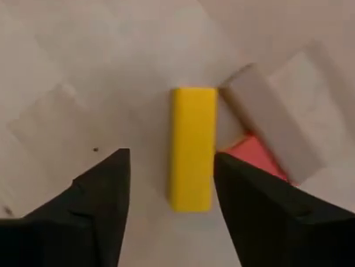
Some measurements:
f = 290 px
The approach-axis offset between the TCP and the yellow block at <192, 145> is 0.05 meters.
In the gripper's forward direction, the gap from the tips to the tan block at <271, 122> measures 0.06 meters.
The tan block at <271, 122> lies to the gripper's right.
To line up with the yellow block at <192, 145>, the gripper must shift right.
